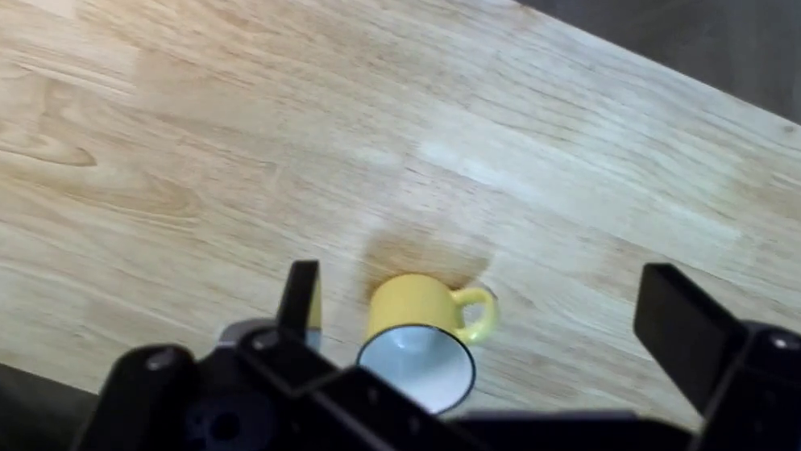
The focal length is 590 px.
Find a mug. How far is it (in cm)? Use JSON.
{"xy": [398, 344], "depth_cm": 52.9}
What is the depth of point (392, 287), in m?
0.52
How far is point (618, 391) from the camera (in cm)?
58.0
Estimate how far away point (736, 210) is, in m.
0.49
